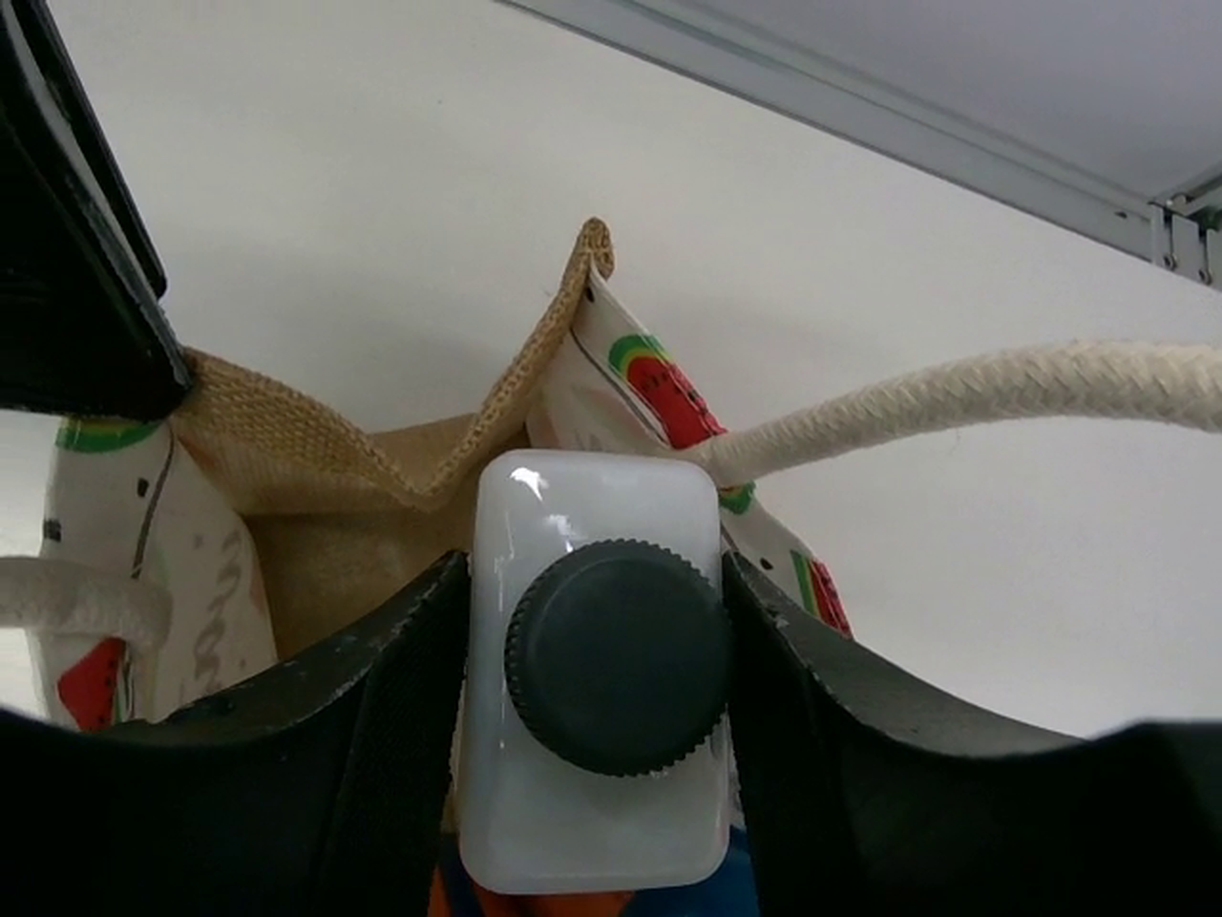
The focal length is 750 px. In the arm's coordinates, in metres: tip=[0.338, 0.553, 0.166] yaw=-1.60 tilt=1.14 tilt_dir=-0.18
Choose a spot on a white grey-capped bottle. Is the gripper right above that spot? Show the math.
White grey-capped bottle: pixel (594, 851)
Going straight down, the gripper lands at: (592, 566)
Error right in the picture ≈ -0.005 m
Error up in the picture ≈ -0.048 m
Picture right, in the arm's axes = (cos(yaw), sin(yaw)) = (cos(-1.60), sin(-1.60)) = (-0.029, -1.000)
Picture up, in the arm's axes = (-sin(yaw), cos(yaw)) = (1.000, -0.029)
Move = error right · picture right + error up · picture up = -0.005 · (-0.029, -1.000) + (-0.048) · (1.000, -0.029) = (-0.048, 0.006) m
Goal = tip + move = (0.338, 0.553) + (-0.048, 0.006) = (0.290, 0.559) m
Distance to move = √((-0.048)² + 0.006²) = 0.048 m
Lined up (within 0.02 m)? 0.048 ≥ 0.02, so no
